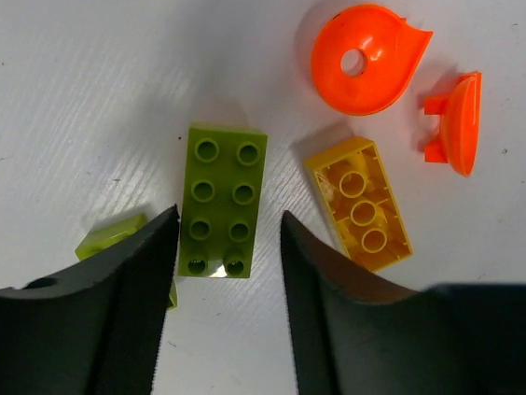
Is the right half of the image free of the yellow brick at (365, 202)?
no
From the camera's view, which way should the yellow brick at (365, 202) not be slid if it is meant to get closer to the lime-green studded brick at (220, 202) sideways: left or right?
right
